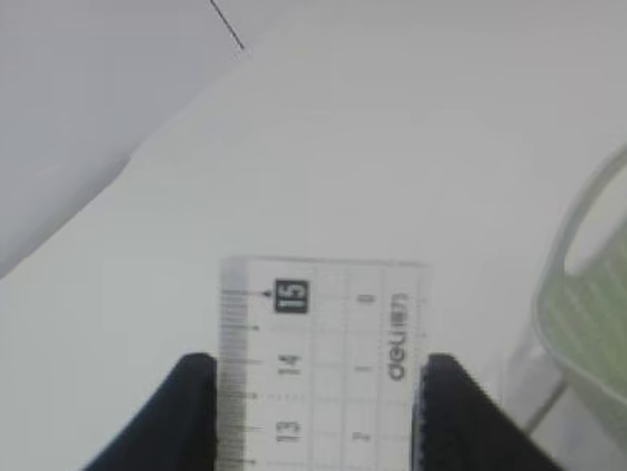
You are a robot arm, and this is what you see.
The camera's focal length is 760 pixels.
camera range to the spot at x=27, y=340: 66 cm.
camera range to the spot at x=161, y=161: 79 cm.
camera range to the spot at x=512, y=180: 48 cm.
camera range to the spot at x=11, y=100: 76 cm.
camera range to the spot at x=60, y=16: 76 cm.
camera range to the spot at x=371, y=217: 53 cm.
